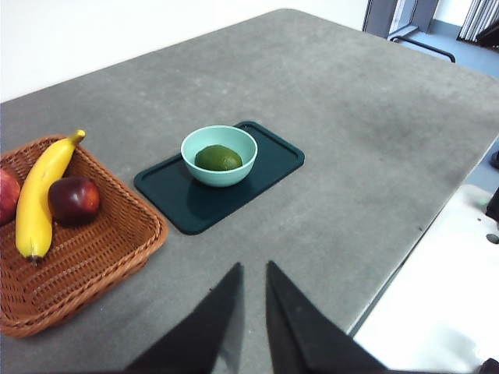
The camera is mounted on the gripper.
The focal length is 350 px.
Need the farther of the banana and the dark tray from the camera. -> dark tray
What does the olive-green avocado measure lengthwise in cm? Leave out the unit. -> 7.3
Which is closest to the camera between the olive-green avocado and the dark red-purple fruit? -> dark red-purple fruit
